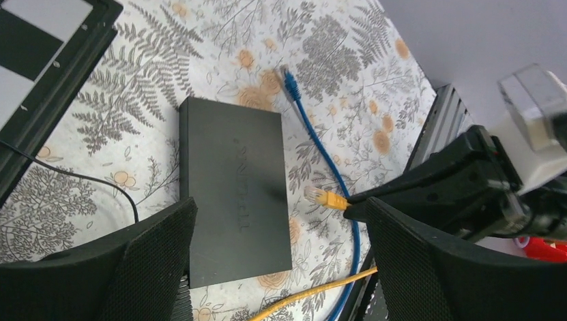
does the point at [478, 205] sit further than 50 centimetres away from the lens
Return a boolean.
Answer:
False
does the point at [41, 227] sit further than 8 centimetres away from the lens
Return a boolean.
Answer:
True
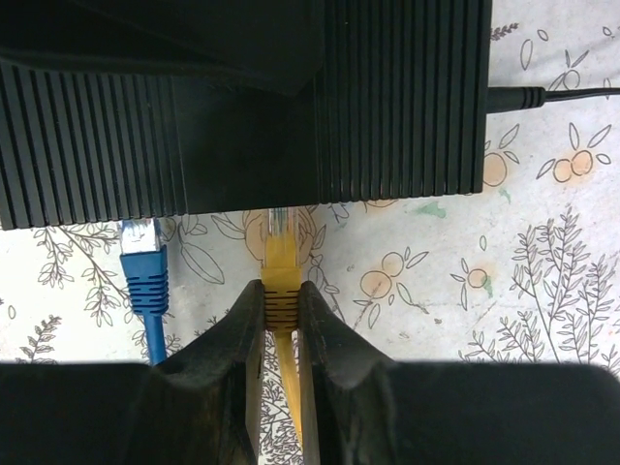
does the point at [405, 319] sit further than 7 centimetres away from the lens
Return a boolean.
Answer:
True
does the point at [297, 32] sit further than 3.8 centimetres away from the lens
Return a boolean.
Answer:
True
